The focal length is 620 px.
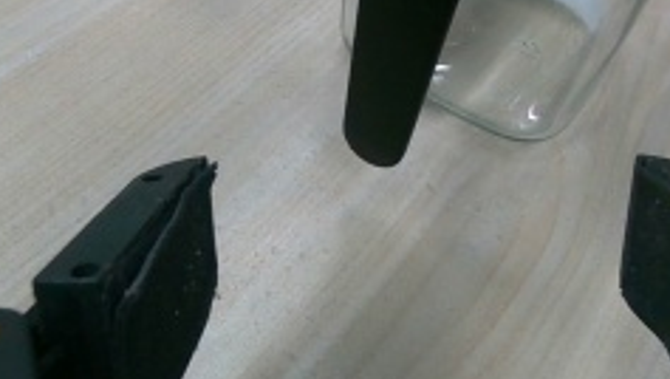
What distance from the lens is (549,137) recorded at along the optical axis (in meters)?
0.16

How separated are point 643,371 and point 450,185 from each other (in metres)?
0.06

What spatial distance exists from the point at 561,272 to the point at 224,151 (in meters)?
0.09

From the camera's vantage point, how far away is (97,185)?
0.509ft

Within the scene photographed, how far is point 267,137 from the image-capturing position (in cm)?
16.5

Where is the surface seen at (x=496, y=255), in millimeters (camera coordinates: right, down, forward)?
(40, 16, 150)

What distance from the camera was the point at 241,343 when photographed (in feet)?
0.45

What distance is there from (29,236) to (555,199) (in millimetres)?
129

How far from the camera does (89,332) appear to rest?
0.07 metres

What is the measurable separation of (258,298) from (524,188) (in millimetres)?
74

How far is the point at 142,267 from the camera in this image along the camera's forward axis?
0.07 m

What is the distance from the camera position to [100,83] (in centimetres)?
17.1

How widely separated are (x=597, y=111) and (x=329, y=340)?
0.10 meters

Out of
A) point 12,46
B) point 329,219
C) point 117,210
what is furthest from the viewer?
point 12,46

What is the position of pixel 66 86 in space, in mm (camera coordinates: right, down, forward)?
(-73, -28, 170)

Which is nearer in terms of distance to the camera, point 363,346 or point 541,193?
point 363,346

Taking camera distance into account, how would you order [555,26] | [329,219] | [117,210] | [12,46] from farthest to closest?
[12,46]
[329,219]
[555,26]
[117,210]

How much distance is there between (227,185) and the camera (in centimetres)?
15.7

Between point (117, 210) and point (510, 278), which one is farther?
point (510, 278)

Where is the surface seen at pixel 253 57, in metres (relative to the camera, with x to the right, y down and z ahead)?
(-0.024, -0.038, 0.178)

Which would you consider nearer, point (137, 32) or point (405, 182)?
point (405, 182)

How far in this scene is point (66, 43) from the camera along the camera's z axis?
178mm

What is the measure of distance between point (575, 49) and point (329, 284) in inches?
3.08
